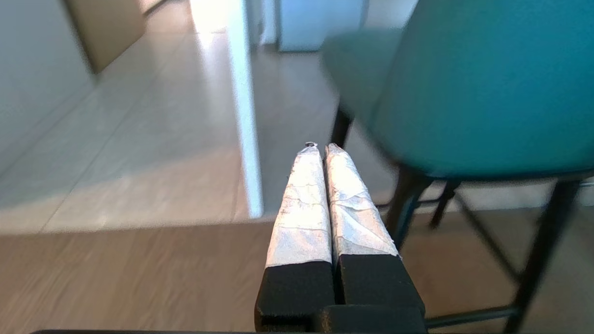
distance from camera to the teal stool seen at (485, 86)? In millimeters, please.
293 millimeters.

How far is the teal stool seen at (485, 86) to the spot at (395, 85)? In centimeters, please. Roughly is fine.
10 centimeters.

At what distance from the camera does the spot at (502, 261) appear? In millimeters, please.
737 millimeters.

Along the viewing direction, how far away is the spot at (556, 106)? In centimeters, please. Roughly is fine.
30 centimeters.

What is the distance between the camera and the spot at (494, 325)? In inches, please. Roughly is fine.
31 inches.

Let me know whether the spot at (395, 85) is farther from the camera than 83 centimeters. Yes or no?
No.

